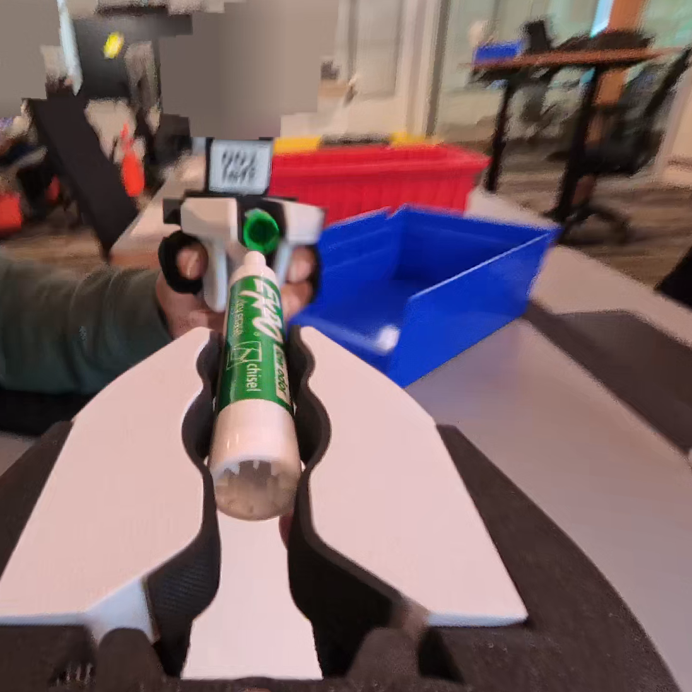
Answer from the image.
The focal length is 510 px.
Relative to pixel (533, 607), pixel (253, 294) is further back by 3 in.
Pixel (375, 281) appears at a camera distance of 29 in.
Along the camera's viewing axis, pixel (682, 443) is 18 in out.
